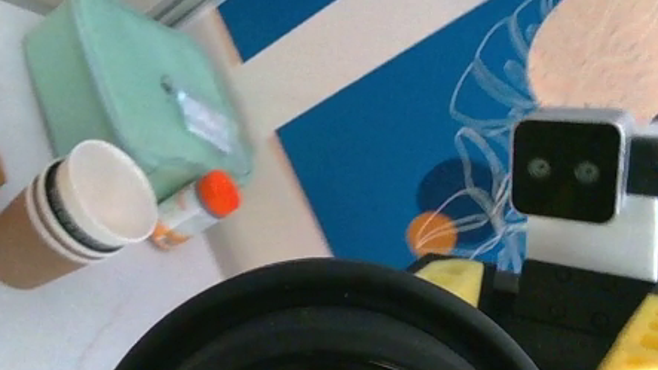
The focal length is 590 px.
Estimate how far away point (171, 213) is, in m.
0.656
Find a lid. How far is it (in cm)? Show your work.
Pixel: (217, 190)
Opposite edges: (207, 175), (231, 211)
Size in pixels = sqrt((231 - 207)**2 + (211 - 175)**2) = 43 px
True size ~ 4.8 cm
Distance from the camera = focal length * true size / size in pixels = 590 * 4.8 / 43 = 65.9 cm
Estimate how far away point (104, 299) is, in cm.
57.4
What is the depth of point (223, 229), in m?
0.846
